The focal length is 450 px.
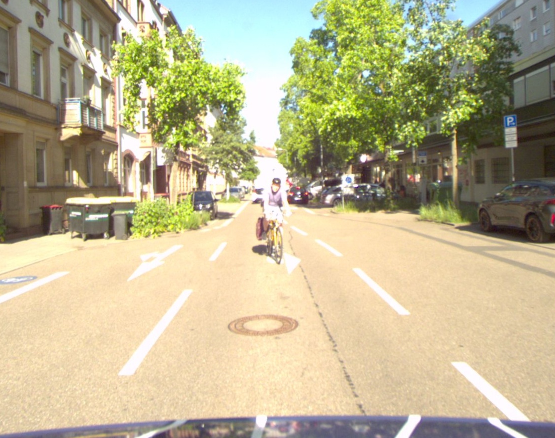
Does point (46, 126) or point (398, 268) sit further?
point (46, 126)

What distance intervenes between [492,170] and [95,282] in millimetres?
24696

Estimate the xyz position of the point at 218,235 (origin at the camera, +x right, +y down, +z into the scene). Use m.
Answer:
(-2.12, 0.56, 15.92)

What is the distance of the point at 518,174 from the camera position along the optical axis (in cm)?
2611

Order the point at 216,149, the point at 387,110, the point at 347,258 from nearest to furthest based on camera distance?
the point at 347,258 → the point at 387,110 → the point at 216,149

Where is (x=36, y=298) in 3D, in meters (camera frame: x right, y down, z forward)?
(-4.00, 1.30, 7.42)

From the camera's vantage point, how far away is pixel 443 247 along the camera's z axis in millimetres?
11879

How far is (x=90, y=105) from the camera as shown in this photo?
1796 cm

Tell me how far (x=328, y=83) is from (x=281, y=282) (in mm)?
31608

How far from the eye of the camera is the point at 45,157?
16.7 metres

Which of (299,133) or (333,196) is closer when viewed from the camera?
(333,196)

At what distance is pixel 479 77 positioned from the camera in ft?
58.0

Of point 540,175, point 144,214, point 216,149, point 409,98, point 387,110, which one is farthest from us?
point 216,149

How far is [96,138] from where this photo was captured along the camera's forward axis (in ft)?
63.9

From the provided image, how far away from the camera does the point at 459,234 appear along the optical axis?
14794mm

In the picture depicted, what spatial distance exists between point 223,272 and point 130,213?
26.2 ft

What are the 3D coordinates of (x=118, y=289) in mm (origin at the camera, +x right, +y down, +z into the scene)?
(-2733, 1198, 7748)

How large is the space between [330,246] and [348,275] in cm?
413

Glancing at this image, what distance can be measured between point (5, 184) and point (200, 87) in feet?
24.0

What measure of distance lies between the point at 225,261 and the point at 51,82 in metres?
11.8

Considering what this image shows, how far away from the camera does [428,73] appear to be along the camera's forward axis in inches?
695

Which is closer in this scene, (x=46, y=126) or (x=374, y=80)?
(x=46, y=126)

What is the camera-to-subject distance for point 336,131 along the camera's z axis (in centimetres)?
2497
